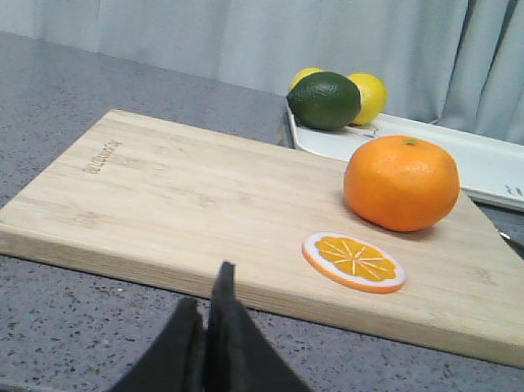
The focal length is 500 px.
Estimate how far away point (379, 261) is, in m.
0.288
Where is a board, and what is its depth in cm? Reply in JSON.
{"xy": [151, 201], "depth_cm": 30.5}
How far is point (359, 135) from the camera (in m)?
0.619
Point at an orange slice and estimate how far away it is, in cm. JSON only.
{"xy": [355, 264], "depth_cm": 27.9}
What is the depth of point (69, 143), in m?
0.406
